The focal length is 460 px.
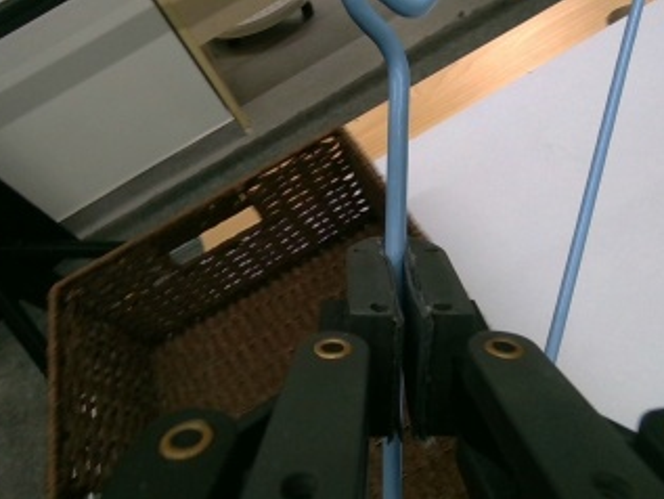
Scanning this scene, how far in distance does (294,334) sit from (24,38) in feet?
3.916

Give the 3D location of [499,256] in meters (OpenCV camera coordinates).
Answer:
(0.142, 0.006, 0.379)

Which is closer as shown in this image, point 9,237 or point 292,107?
point 9,237

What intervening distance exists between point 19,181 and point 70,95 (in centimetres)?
32.2

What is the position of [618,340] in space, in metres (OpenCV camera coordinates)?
(0.205, 0.065, 0.316)

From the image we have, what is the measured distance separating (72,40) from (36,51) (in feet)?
0.291

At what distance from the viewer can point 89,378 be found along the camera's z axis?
13.32 inches

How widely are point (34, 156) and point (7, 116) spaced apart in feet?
0.429

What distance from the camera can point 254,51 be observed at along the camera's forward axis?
1802mm

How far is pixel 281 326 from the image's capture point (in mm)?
407

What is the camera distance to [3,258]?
1.183 meters

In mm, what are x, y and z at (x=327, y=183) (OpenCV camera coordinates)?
(-3, -56, 386)

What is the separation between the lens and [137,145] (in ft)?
4.727

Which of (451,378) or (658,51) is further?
(658,51)

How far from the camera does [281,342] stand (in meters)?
0.398

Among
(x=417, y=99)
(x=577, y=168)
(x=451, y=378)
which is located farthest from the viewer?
(x=417, y=99)

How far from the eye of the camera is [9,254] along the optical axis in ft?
3.917

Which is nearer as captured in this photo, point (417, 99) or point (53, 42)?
point (417, 99)

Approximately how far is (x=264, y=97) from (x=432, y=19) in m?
0.640

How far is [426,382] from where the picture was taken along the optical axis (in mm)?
81

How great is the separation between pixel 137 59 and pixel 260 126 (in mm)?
425

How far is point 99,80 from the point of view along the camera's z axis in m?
1.268

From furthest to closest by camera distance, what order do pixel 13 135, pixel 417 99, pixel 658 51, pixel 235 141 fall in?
pixel 235 141 → pixel 13 135 → pixel 417 99 → pixel 658 51
